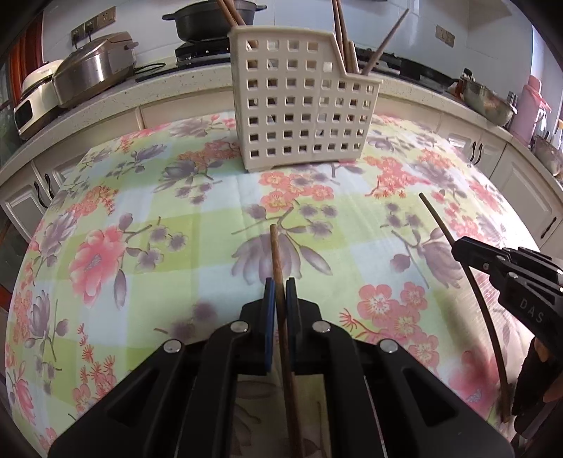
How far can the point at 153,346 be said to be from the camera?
0.351 ft

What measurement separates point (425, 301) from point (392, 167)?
0.18 m

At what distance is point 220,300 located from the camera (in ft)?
0.43

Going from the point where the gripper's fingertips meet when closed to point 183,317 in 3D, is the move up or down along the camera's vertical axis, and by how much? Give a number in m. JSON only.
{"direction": "down", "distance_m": 0.020}

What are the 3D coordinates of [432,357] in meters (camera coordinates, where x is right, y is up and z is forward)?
(0.104, -0.086, 0.104)

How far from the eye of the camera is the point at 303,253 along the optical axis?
0.16 meters

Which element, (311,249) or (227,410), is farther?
(311,249)

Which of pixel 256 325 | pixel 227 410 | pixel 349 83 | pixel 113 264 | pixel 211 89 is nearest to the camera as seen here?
pixel 227 410

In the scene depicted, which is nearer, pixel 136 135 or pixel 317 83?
pixel 317 83

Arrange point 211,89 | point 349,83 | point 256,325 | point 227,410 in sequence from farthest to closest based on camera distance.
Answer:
1. point 211,89
2. point 349,83
3. point 256,325
4. point 227,410

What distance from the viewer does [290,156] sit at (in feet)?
0.71

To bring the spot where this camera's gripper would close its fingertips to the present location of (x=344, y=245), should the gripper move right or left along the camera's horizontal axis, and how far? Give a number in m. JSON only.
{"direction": "right", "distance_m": 0.050}

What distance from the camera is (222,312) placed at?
12.7cm

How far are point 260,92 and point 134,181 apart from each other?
0.18m

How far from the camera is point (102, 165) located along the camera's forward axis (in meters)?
0.25

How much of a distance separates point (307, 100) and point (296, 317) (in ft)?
0.59

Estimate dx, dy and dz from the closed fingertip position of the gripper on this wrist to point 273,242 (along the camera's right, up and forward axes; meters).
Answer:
(-0.005, 0.027, 0.024)

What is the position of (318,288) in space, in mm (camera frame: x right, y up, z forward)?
(26, -38, 141)

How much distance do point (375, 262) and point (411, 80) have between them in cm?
61.3

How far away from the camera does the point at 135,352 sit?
0.10 meters

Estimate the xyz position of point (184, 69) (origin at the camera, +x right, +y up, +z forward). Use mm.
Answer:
(-188, 317, 306)

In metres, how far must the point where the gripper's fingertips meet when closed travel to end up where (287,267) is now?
0.02

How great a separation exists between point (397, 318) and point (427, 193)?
0.562 feet

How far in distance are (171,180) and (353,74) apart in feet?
0.71

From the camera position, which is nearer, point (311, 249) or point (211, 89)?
point (311, 249)

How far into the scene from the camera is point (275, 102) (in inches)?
6.67

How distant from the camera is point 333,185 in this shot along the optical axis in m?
0.21
